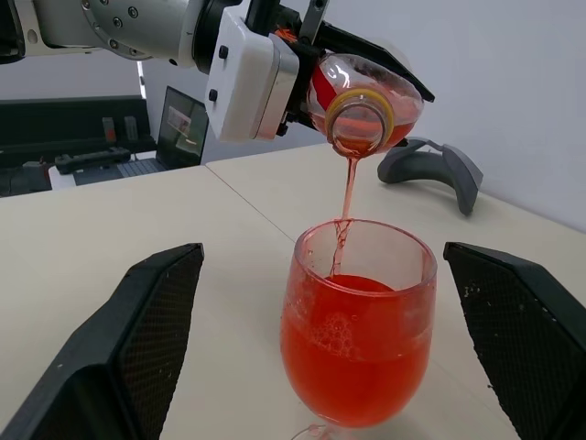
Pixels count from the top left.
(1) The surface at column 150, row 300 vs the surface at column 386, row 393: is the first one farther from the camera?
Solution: no
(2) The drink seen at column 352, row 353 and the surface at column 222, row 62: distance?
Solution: 0.141 metres
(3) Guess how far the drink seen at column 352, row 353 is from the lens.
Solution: 0.141 metres
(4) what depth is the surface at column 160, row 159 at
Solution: 0.995 metres
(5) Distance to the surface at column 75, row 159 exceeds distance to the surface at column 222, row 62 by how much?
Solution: 0.783 metres
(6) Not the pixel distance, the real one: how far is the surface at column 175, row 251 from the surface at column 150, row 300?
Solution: 0.023 metres
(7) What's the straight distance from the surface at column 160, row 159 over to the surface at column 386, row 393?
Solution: 0.964 metres
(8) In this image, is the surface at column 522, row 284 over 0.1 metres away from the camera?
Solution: no
